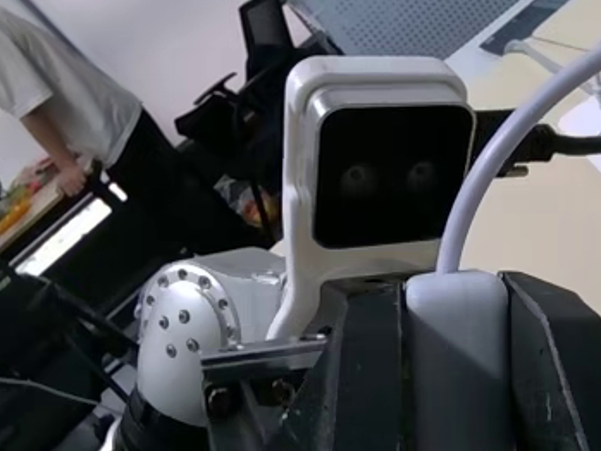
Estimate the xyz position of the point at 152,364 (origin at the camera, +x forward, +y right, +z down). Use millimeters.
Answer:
(273, -57, 54)

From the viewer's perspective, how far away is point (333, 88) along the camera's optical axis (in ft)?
0.545

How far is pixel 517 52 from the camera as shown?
722 mm

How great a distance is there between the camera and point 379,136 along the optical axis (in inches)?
6.59

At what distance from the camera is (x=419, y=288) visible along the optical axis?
0.091 metres

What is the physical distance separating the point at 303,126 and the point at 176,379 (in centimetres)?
13.5

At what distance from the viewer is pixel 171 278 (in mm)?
273

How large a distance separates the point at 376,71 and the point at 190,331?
0.134m

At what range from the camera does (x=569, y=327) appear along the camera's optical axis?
0.072 metres

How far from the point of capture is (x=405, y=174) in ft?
0.574

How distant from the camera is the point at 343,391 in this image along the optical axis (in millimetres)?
69

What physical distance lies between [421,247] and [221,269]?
0.095 m

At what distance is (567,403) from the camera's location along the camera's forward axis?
0.063m

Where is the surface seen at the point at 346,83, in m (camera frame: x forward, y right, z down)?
(0.168, 0.012, -0.035)

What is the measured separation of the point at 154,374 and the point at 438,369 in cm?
20.3

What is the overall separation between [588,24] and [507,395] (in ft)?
2.190

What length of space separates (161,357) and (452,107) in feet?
0.520

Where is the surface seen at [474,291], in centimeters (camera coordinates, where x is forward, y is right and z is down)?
(8.9, 2.3, 0.9)
